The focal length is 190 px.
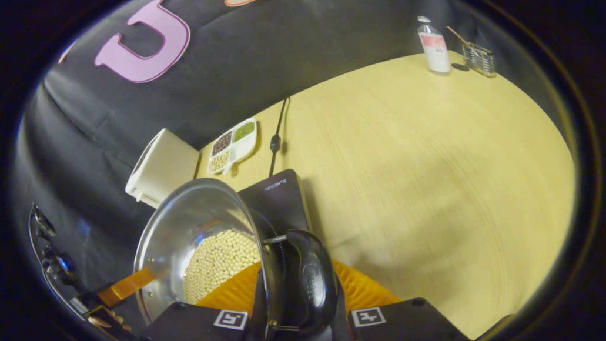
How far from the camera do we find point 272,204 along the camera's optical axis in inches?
9.38

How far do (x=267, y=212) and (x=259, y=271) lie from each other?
0.124 m

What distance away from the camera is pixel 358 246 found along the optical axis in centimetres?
21.2

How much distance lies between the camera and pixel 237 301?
0.241ft

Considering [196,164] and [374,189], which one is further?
[196,164]

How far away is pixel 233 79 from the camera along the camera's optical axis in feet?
1.369

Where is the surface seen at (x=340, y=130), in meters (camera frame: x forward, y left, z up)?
(0.345, -0.071, 0.086)

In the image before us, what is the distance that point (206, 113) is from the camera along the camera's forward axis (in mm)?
481

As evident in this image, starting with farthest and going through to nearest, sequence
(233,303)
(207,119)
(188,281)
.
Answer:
(207,119) → (188,281) → (233,303)

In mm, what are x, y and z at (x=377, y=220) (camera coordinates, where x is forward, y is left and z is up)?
(221, -97, -71)

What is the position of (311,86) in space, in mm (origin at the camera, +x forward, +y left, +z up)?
(492, -26, 276)

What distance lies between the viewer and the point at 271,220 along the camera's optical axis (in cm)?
22.2

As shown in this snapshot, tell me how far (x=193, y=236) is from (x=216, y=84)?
0.421 m

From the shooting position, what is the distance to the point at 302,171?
32.9cm

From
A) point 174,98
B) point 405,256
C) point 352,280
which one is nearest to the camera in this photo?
point 352,280

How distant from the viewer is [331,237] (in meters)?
0.236

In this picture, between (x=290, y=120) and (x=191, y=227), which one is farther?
(x=290, y=120)

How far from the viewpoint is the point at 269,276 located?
10.7 centimetres

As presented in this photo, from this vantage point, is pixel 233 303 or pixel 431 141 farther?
pixel 431 141

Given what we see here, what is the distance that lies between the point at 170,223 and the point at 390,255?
31.7cm

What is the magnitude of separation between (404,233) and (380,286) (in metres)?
0.131

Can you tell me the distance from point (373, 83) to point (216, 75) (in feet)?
1.285

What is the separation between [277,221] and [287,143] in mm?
221
